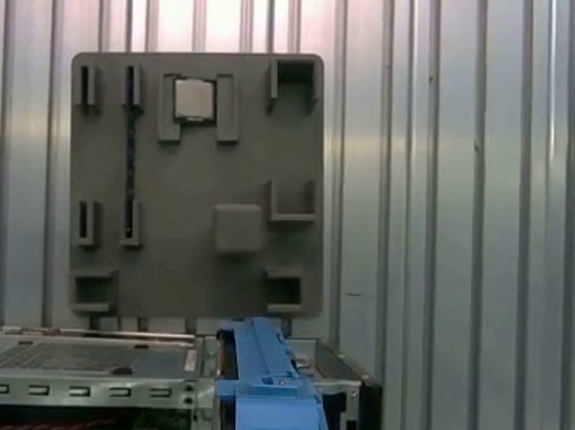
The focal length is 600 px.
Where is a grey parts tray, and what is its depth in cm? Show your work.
Pixel: (196, 148)
Edge pixels: (196, 55), (196, 316)
Size in the image = 316 - 55 = 261 px
Real size: about 21.4 cm
Depth = focal length * real size / size in the image = 600 * 21.4 / 261 = 49.2 cm
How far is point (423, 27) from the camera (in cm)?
50.4
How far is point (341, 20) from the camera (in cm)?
50.7
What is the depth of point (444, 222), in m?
0.502
